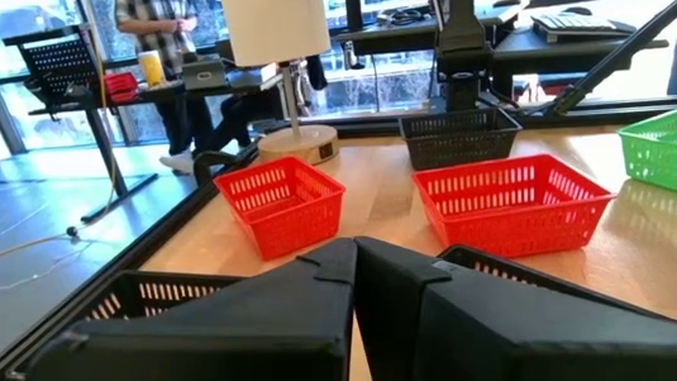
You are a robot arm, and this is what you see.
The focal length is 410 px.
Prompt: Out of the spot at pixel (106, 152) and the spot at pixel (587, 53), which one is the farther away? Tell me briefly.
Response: The spot at pixel (106, 152) sits farther back.

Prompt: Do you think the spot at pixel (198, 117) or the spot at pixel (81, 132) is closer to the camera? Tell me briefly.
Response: Going with the spot at pixel (198, 117).

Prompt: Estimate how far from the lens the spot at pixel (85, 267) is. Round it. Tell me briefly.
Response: Maybe 2.3 m.

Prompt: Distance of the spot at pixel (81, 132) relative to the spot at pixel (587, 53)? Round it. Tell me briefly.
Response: approx 5.1 m

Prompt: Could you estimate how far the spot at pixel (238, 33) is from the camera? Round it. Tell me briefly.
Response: Maybe 0.6 m.

